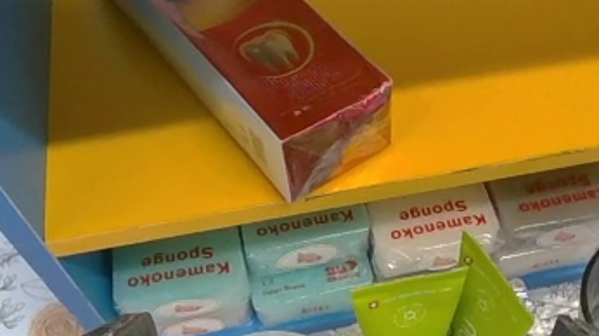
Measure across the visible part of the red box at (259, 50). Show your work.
Physical span ≈ 6.3 cm
Edge pixels: (203, 100), (312, 5)
Span in the image = √((312 − 203)² + (100 − 5)²) = 145 px
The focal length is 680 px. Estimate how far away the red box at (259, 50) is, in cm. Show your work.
Distance from the camera = focal length × physical span / span in the image = 680 × 6.3 / 145 = 29.5 cm
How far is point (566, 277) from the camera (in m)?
0.43
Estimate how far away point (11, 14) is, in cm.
29.6
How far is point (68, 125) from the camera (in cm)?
31.6
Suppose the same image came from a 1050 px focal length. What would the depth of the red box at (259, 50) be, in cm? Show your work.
Distance from the camera = focal length × physical span / span in the image = 1050 × 6.3 / 145 = 45.6 cm
